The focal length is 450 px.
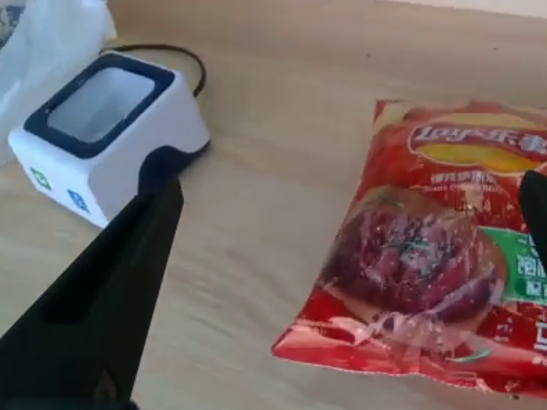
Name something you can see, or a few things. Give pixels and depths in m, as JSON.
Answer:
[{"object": "chip bag", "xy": [446, 247], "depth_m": 0.193}, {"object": "scanner", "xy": [107, 133], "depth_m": 0.301}]

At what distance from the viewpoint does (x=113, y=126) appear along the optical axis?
30.4 cm

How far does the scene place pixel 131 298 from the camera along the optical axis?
3.61 inches

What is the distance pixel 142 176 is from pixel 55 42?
112 mm

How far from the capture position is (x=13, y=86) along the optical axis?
0.33m

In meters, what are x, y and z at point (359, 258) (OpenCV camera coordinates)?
(0.039, 0.024, 0.203)

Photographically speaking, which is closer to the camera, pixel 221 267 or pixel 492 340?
pixel 492 340

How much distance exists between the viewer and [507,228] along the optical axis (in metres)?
0.19

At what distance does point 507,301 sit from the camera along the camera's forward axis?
176mm

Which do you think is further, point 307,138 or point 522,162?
point 307,138

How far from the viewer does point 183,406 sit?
0.23m

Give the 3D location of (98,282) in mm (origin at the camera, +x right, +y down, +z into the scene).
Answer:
(-34, 15, 92)

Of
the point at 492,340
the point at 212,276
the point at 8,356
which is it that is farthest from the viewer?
the point at 212,276

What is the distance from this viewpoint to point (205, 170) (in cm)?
34.9

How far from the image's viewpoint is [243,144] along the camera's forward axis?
14.27 inches

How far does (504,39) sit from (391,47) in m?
0.10

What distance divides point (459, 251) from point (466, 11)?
335 millimetres

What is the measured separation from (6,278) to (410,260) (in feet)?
0.87
